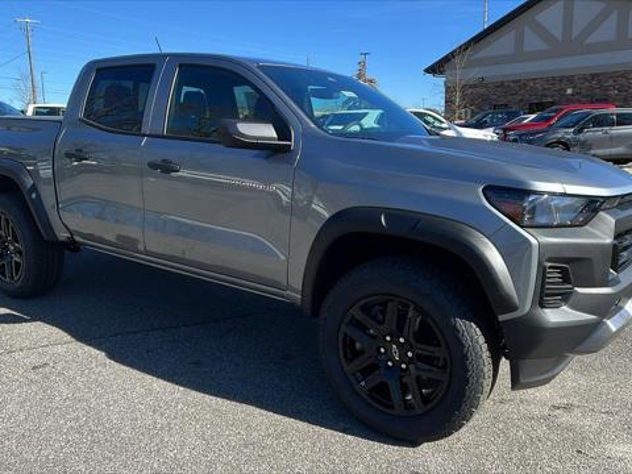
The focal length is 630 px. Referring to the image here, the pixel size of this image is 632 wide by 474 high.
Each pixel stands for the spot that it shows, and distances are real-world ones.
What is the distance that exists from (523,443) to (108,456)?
194 cm

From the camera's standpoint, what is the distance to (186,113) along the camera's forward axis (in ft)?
13.0

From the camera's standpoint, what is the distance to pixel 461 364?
111 inches

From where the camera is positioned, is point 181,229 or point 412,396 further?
point 181,229

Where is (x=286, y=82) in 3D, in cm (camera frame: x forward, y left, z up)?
(369, 17, 90)

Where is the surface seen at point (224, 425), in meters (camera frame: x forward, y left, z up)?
(3.18, 0.46, -0.94)

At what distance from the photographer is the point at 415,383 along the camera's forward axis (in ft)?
9.86

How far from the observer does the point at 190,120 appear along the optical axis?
3.91 meters

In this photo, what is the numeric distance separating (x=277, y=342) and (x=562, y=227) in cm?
224

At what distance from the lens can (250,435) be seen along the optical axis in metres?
3.09

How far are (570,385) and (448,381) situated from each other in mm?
1169

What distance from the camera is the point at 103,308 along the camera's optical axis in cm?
500

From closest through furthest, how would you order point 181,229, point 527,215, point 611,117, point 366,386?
point 527,215 < point 366,386 < point 181,229 < point 611,117

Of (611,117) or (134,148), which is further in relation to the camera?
(611,117)

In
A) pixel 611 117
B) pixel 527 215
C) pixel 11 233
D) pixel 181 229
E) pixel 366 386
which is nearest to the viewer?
pixel 527 215

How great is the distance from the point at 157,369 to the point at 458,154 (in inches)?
87.2

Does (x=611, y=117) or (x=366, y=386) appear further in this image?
(x=611, y=117)

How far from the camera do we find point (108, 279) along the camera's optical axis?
229 inches

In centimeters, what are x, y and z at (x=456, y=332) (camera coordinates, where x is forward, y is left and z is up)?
(279, -62, -42)

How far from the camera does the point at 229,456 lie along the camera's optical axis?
2903 millimetres

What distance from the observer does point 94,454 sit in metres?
2.90

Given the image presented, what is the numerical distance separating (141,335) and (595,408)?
2.92 metres

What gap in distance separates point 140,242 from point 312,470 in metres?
2.00
